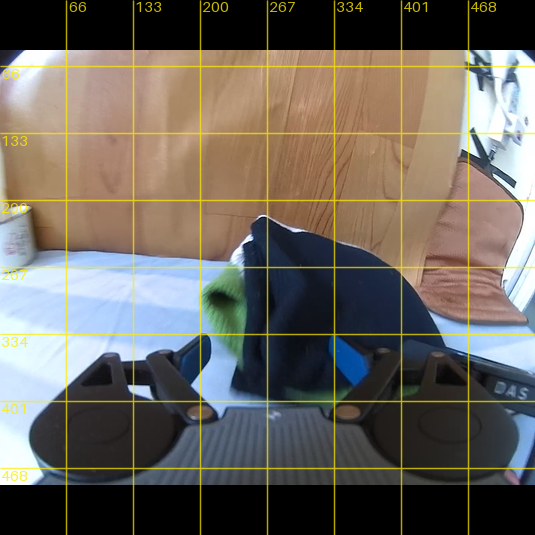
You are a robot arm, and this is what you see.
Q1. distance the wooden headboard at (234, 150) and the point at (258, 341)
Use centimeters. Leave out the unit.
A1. 22.2

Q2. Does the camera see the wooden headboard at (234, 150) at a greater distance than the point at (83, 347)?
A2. yep

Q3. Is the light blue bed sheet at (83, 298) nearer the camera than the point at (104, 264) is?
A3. yep

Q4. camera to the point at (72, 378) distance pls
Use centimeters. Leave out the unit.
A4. 13.8

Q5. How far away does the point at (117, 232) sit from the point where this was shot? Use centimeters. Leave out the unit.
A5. 29.0

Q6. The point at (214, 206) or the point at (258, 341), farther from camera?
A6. point at (214, 206)

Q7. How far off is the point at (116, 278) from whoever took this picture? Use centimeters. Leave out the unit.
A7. 25.8

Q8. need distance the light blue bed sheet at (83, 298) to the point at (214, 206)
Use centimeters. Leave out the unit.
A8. 19.2

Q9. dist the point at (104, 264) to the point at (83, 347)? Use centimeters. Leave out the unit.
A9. 14.8

